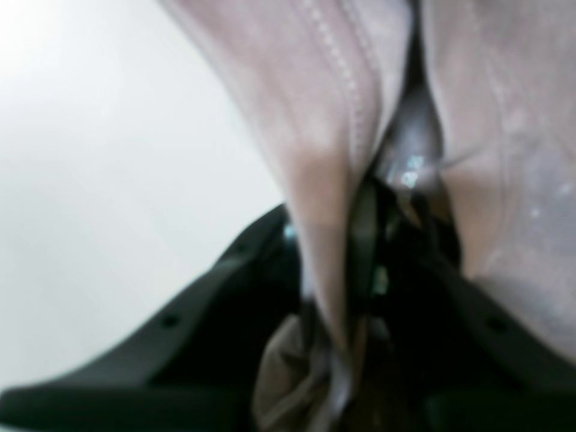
Measured from the camera, the spot at (166, 123) is 4 inches away.
In camera coordinates, the spot at (13, 326) has a depth of 5 inches.
The distance of the spot at (79, 179) from the spot at (164, 181) is about 1 inch.
